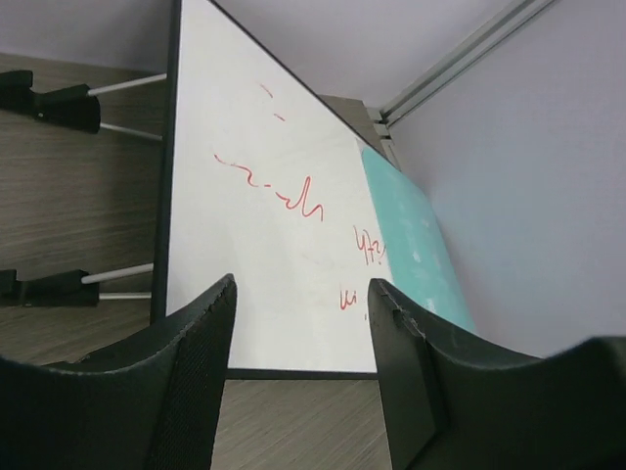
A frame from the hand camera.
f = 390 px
How far does the TCP still need to travel forward to reach the level of the teal board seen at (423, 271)? (in centimetres) Number only.

19.9

Distance between end-effector fingertips and the whiteboard seen at (272, 208)? (in centimetres) Number only.

13.7

Measure the sideways offset of the teal board from the jaws. (in centimetres) Number only. Count right as positive.

+14.6

